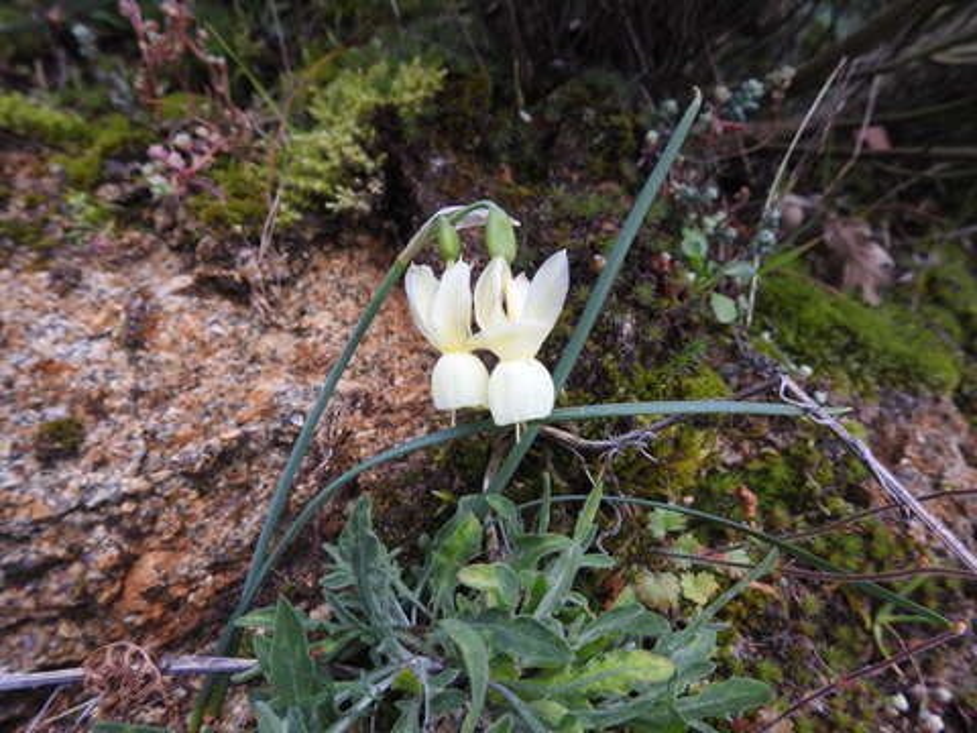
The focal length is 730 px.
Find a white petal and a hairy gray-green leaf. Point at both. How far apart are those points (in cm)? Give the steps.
White petal: pixel (452, 308), depth ~ 20.7 cm
Hairy gray-green leaf: pixel (292, 658), depth ~ 20.4 cm
Difference across the image ~ 10.8 cm
Depth difference = 20.7 - 20.4 = 0.3 cm
Straight-line distance = sqrt(difference across the image**2 + depth difference**2) = sqrt(10.8**2 + 0.3**2) = 10.8 cm
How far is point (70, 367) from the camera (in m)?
0.278
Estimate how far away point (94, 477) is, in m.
0.257
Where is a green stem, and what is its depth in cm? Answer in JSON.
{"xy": [768, 540], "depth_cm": 21.4}
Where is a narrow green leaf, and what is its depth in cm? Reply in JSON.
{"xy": [613, 674], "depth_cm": 21.1}
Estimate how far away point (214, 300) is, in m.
0.314
